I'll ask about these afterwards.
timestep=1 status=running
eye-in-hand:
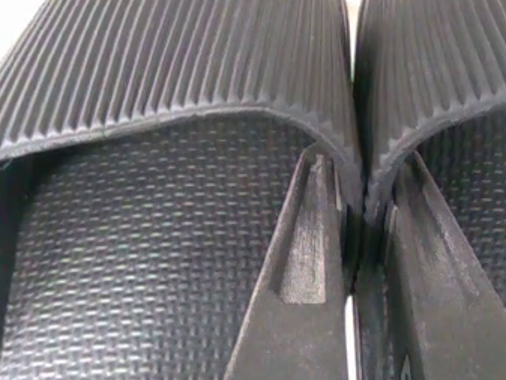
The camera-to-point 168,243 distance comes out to 5.6 inches.
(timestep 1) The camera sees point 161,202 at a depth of 5.8 inches.
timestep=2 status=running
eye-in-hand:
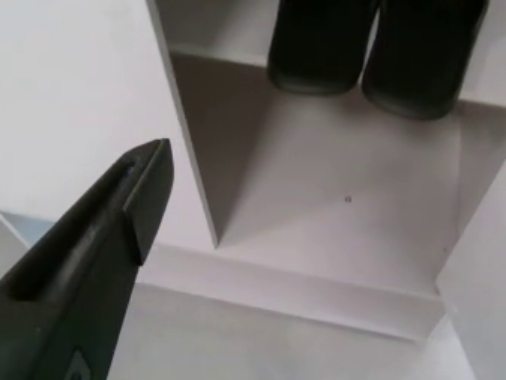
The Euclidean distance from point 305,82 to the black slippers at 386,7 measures 3.3 inches.
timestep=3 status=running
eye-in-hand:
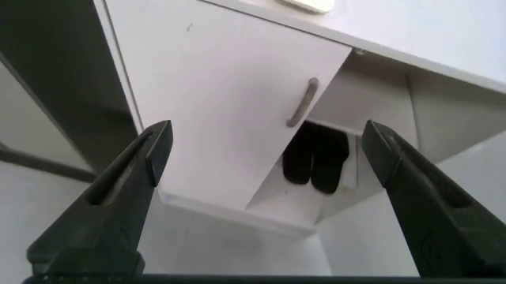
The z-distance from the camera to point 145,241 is 31.6 inches.
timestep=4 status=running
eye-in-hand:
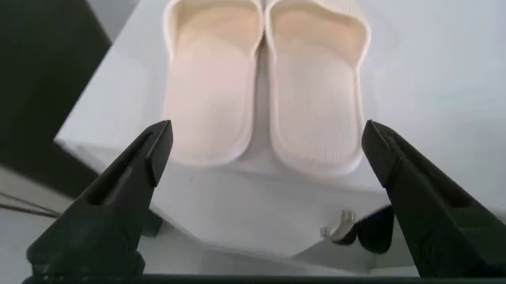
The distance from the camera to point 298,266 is 29.7 inches.
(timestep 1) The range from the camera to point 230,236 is 5.4 inches.
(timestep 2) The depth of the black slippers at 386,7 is 13.9 inches.
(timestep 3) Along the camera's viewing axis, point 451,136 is 16.5 inches out.
